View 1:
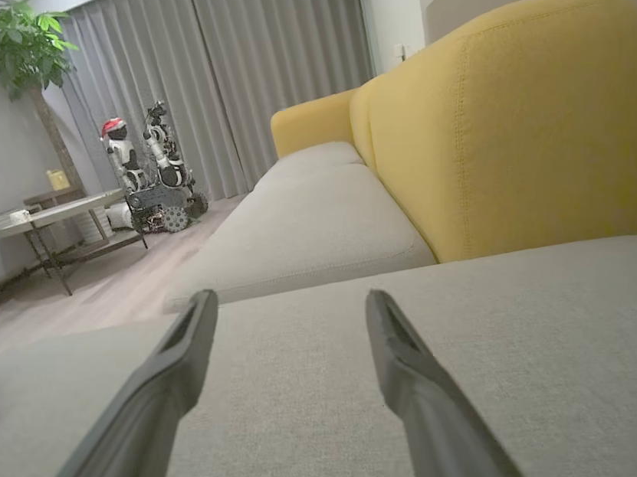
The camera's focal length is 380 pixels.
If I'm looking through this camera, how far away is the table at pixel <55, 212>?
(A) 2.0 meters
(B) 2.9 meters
A
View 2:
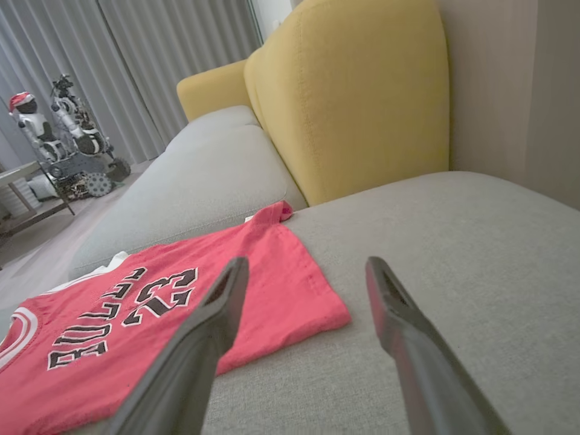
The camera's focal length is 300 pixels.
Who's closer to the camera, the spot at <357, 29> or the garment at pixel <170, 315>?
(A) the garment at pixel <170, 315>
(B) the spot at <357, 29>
A
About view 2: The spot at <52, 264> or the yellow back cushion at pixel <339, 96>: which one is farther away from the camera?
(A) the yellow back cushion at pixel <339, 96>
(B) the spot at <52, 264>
B
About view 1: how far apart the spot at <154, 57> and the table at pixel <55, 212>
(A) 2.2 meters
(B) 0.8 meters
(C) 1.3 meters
A
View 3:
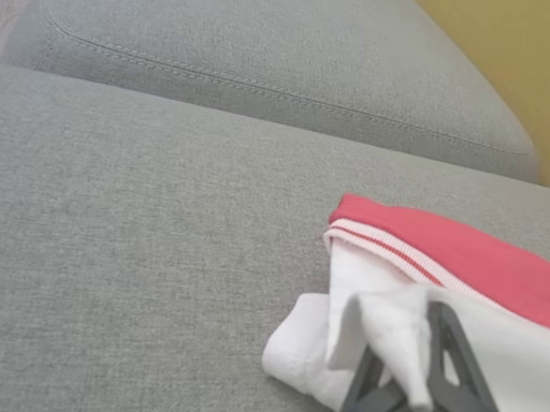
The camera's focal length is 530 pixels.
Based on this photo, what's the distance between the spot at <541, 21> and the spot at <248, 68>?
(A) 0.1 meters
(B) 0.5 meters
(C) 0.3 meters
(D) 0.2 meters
B
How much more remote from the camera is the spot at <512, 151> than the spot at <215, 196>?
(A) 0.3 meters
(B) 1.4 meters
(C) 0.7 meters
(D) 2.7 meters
A
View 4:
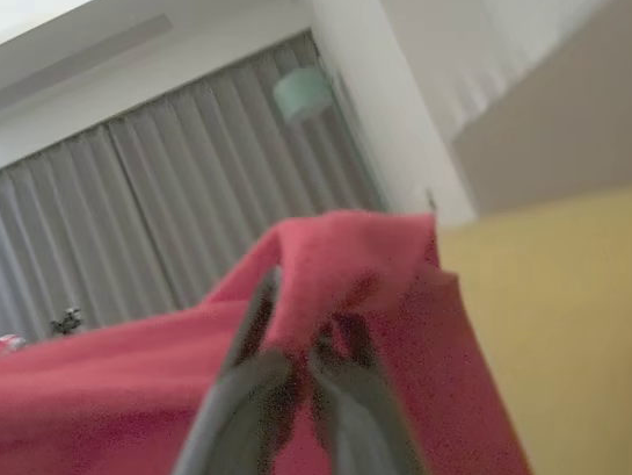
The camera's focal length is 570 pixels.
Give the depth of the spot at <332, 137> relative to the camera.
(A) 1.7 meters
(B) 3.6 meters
B
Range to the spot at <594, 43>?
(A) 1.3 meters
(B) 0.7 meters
B
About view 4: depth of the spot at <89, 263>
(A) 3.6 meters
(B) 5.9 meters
A
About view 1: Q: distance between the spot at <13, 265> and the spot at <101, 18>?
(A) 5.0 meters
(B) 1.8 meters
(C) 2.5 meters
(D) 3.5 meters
C
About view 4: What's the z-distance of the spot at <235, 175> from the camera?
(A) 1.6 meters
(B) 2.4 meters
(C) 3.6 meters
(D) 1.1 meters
C
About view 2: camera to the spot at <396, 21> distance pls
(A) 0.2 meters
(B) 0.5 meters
B
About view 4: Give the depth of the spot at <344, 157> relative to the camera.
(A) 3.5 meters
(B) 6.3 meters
A
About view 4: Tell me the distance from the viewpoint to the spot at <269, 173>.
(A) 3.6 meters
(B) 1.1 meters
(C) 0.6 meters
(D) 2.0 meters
A
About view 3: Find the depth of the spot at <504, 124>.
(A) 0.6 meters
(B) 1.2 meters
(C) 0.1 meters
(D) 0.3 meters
A
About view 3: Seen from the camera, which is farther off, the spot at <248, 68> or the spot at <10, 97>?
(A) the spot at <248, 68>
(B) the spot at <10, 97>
A
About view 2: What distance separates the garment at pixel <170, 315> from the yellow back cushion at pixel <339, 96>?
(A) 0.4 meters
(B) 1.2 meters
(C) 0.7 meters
A
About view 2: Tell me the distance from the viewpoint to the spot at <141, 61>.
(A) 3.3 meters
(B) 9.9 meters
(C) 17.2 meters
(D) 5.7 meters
A
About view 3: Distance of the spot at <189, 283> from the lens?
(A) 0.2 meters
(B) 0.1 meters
A
